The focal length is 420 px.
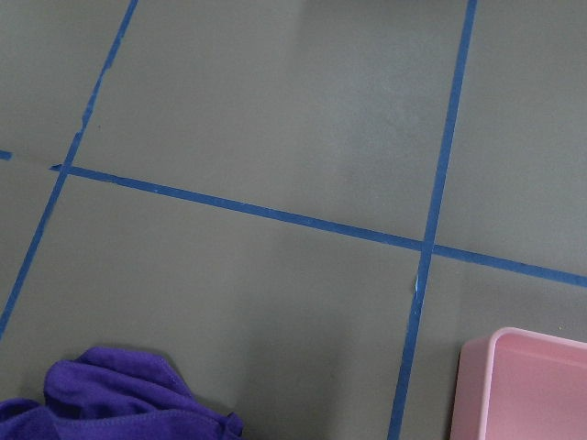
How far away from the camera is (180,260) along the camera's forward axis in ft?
1.452

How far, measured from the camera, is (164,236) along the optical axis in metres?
0.451

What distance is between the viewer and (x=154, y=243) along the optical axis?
45.0cm

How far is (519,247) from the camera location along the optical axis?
41.2cm

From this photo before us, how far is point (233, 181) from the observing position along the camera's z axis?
1.507ft

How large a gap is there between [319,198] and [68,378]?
0.989ft

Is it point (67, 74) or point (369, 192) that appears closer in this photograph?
point (369, 192)

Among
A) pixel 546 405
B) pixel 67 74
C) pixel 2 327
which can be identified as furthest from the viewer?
pixel 67 74

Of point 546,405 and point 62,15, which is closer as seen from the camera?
point 546,405

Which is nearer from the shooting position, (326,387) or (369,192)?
(326,387)

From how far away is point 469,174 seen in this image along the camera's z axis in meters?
0.436

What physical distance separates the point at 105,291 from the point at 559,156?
48.8cm

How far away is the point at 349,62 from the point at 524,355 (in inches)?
13.78

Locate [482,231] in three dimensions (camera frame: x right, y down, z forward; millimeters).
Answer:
(188, 13, 420)

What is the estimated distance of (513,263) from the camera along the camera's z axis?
410mm

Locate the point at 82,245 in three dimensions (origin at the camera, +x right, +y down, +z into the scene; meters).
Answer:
(-0.229, 0.029, 0.458)

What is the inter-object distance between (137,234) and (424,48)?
0.380 meters

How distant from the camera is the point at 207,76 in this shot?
0.496 m

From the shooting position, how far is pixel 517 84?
456mm

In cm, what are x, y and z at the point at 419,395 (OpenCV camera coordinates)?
(11.5, 16.3, 38.8)

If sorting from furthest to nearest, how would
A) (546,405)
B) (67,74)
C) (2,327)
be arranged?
(67,74) > (2,327) > (546,405)

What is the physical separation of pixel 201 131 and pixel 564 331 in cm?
41.9

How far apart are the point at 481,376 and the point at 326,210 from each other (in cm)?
21.0
